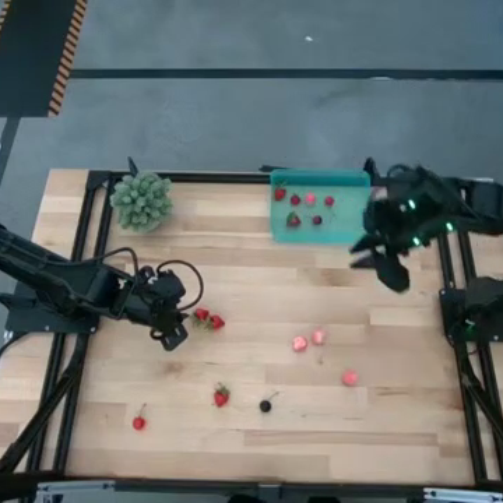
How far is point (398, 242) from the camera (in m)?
0.747
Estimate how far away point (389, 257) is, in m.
0.729
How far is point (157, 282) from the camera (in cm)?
86.9
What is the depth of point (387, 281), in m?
0.721
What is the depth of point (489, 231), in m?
0.655
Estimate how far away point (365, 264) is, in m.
0.795
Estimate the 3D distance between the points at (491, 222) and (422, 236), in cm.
11.0
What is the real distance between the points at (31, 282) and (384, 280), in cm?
65.5
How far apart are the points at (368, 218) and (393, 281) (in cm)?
11.0
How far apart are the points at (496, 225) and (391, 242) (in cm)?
15.9
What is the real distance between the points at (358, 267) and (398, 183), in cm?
18.8
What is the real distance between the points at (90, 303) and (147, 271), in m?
0.191
